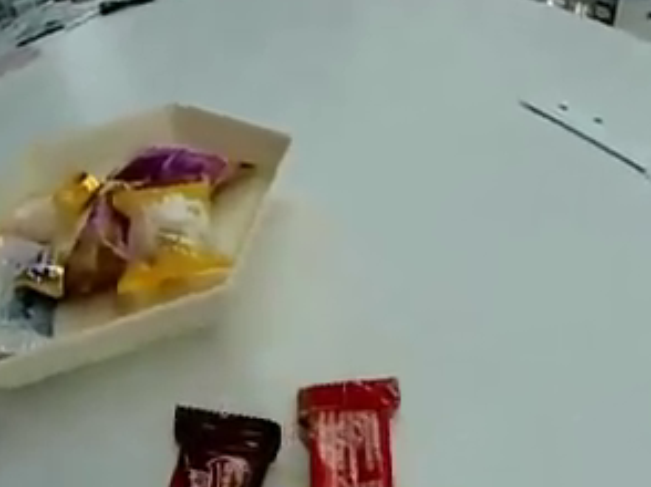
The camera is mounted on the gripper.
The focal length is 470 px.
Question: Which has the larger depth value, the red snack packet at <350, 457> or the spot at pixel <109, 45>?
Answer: The spot at pixel <109, 45>, by depth.

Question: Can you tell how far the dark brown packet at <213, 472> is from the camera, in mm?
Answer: Approximately 132mm.

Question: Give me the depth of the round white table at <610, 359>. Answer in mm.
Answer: The round white table at <610, 359> sits about 169mm away.

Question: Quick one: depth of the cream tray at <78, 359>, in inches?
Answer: 6.5in.

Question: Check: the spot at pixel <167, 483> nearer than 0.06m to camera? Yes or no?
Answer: No

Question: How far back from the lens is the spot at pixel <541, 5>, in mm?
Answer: 839mm or so.

